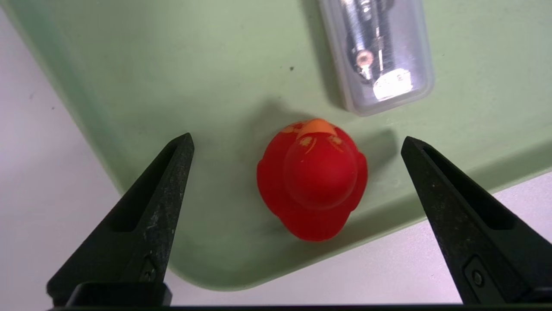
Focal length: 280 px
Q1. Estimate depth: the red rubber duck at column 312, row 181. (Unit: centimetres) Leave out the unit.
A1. 8.8

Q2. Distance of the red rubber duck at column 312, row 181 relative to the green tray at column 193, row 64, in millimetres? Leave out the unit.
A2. 70

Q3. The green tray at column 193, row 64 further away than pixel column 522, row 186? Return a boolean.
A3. False

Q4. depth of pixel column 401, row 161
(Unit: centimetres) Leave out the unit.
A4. 13.3

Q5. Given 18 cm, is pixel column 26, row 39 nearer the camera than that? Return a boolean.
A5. True

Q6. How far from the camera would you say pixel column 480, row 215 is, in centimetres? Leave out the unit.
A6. 7.9

